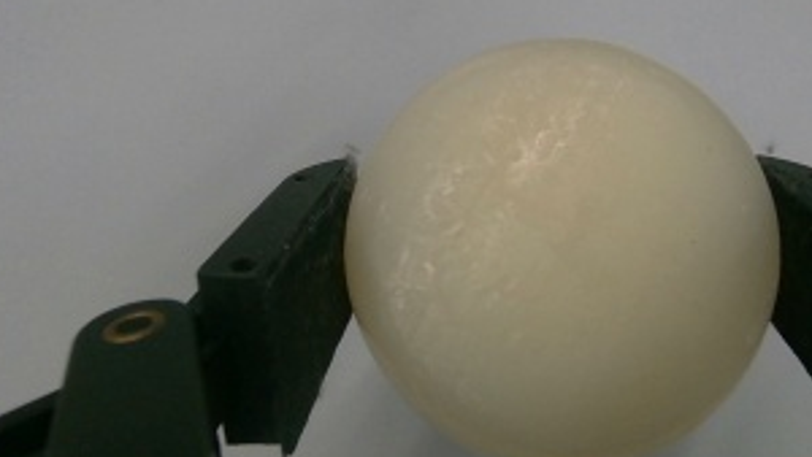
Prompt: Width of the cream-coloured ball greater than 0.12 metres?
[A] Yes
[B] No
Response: [B] No

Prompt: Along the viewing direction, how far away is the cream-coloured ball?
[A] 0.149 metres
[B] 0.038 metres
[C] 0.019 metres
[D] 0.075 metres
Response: [D] 0.075 metres

